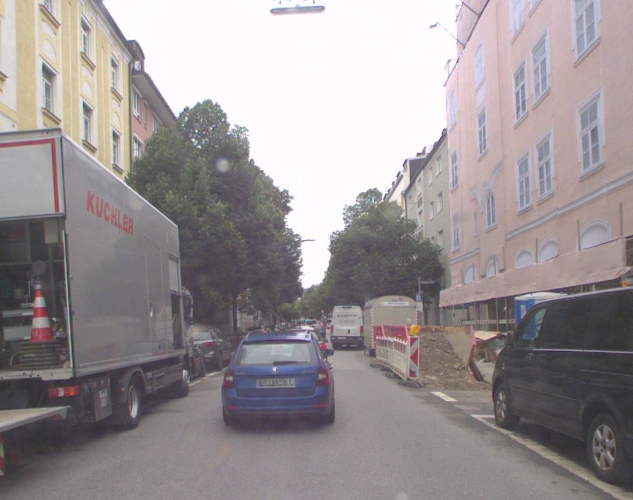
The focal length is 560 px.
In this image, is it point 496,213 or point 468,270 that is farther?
point 468,270

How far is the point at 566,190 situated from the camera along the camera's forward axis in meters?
18.8

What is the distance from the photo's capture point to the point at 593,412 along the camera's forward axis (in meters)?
5.88

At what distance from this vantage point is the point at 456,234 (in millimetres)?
32586

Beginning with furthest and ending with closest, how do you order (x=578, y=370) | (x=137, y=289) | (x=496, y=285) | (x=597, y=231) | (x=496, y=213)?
(x=496, y=213), (x=496, y=285), (x=597, y=231), (x=137, y=289), (x=578, y=370)

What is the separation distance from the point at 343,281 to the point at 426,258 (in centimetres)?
599

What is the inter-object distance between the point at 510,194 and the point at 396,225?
1712 centimetres

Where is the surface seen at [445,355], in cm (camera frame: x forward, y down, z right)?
(1614, 302, 366)

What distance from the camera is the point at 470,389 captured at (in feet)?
43.8

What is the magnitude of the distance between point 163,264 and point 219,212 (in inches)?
485

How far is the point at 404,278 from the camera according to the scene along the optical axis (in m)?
40.3

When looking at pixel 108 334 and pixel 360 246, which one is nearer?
pixel 108 334

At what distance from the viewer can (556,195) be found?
767 inches

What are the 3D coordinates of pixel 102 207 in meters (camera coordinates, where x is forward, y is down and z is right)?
(7.95, -0.57, -3.04)

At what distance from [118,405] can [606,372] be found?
6.40 metres

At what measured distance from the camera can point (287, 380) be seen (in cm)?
780

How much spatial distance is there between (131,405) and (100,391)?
4.95 ft

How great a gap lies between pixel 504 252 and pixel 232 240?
11.6m

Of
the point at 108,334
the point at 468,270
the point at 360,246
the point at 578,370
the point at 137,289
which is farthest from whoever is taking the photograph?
the point at 360,246

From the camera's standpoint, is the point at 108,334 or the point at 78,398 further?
the point at 108,334

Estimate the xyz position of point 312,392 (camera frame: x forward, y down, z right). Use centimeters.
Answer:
(778, 199, -8)

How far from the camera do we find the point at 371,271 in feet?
128

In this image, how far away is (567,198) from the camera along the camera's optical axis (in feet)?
61.4
